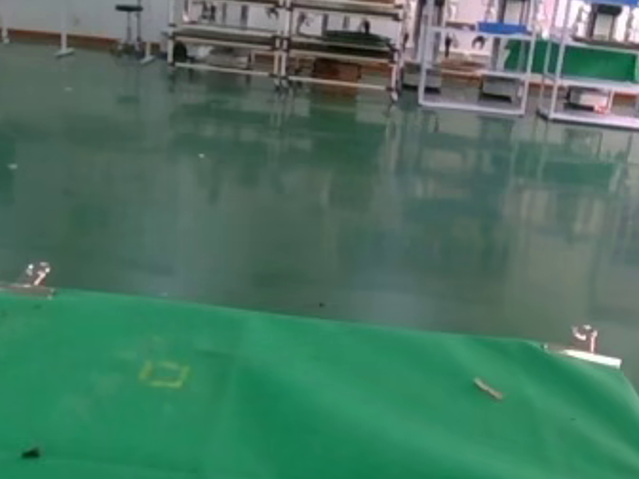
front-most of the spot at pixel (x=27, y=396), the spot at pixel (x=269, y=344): spot at pixel (x=27, y=396)
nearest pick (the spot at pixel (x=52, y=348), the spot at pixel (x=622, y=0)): spot at pixel (x=52, y=348)
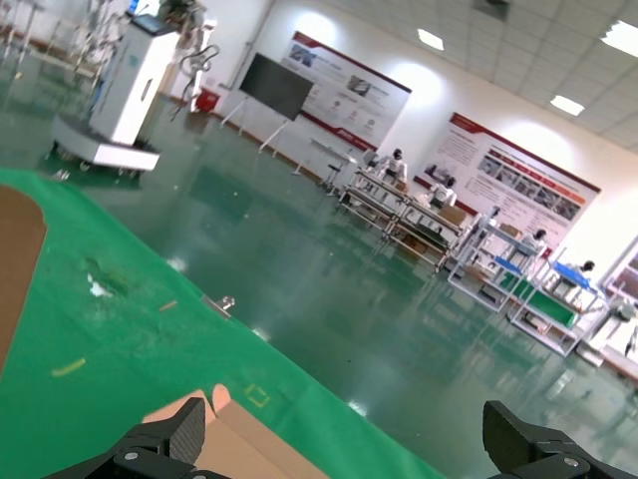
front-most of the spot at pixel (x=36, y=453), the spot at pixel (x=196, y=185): spot at pixel (x=36, y=453)
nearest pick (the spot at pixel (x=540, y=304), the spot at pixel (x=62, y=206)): spot at pixel (x=62, y=206)
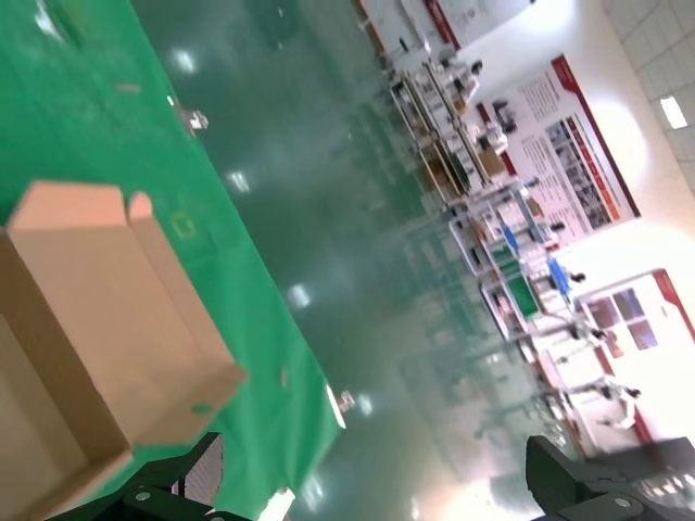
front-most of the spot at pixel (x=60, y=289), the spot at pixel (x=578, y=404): spot at pixel (x=60, y=289)
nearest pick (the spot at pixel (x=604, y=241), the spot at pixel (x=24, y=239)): spot at pixel (x=24, y=239)
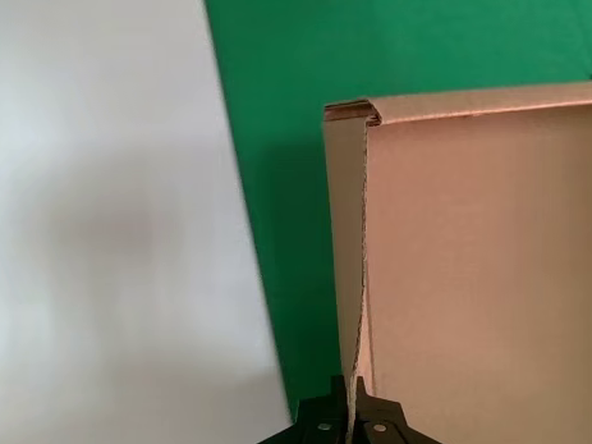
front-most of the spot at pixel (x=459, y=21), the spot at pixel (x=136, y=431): spot at pixel (x=136, y=431)
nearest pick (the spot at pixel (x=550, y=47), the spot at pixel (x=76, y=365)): spot at pixel (x=76, y=365)
